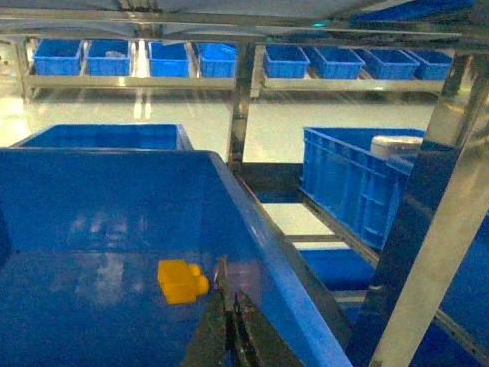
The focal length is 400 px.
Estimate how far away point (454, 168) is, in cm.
25.0
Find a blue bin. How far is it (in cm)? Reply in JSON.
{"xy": [15, 303], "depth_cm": 52.7}
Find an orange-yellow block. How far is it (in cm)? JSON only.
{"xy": [181, 280], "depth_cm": 53.6}
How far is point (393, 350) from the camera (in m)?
0.337
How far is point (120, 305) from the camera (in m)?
0.530
